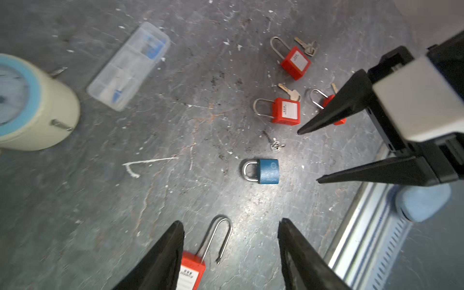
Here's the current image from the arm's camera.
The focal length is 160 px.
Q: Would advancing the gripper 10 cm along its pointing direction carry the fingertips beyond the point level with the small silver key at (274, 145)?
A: No.
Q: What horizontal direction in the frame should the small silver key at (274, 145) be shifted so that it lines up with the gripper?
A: left
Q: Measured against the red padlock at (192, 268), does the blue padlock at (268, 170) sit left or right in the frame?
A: right
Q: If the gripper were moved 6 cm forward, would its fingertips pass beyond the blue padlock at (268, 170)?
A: No.
